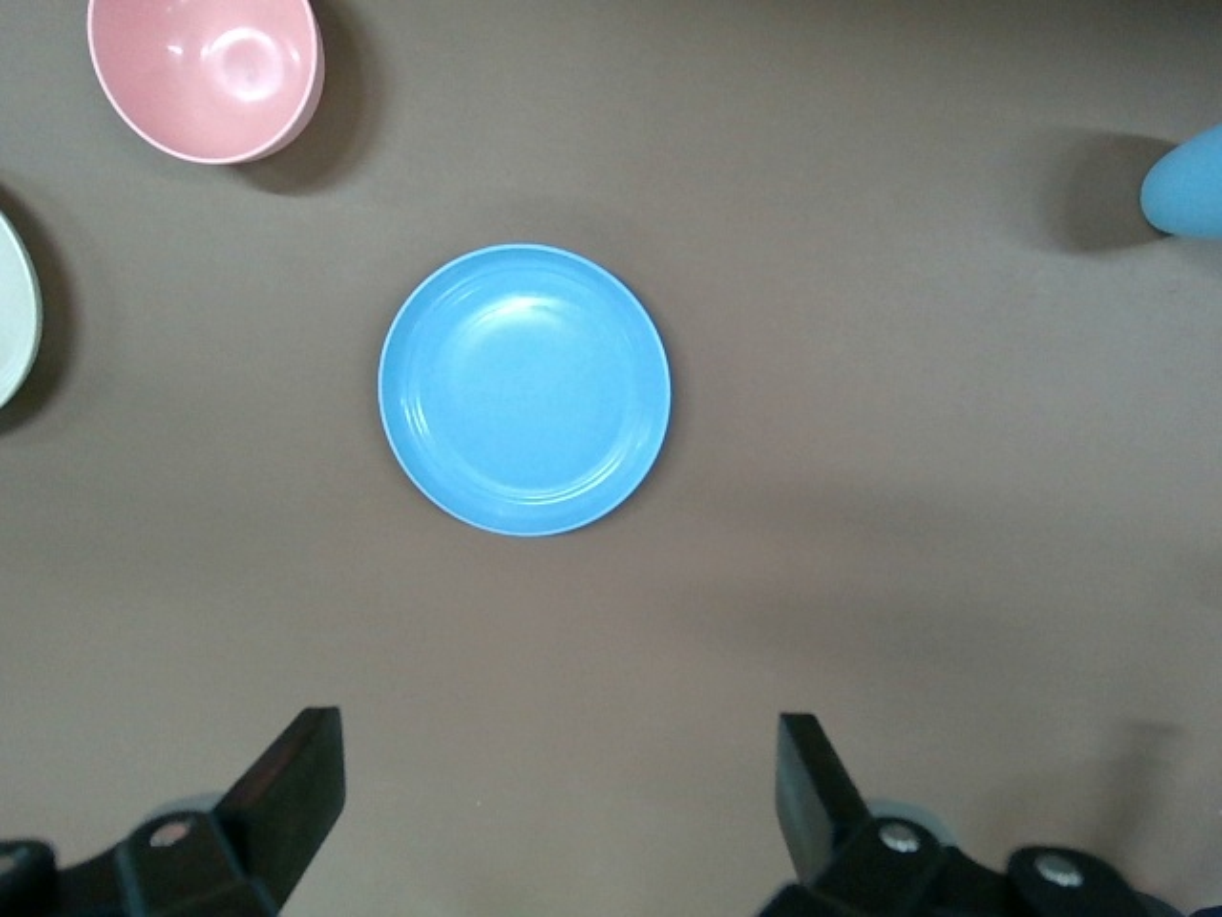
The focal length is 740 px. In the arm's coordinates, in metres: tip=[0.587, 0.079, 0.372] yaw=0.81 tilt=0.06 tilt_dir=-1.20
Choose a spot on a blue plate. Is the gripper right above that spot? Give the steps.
Blue plate: pixel (526, 388)
Spot straight below the gripper: (608, 457)
Offset right in the image ≈ -0.057 m
Offset up in the image ≈ 0.049 m
Image right, in the arm's axes = (cos(yaw), sin(yaw)) = (cos(0.81), sin(0.81)) = (0.689, 0.724)
Image up, in the arm's axes = (-sin(yaw), cos(yaw)) = (-0.724, 0.689)
Move = offset right × image right + offset up × image up = -0.057 × (0.689, 0.724) + 0.049 × (-0.724, 0.689) = (-0.075, -0.008) m
Target = tip + move = (0.587, 0.079) + (-0.075, -0.008) = (0.512, 0.071) m
Distance to move = √((-0.075)² + (-0.008)²) = 0.075 m
Lined up (within 0.02 m)? 0.075 ≥ 0.02, so no
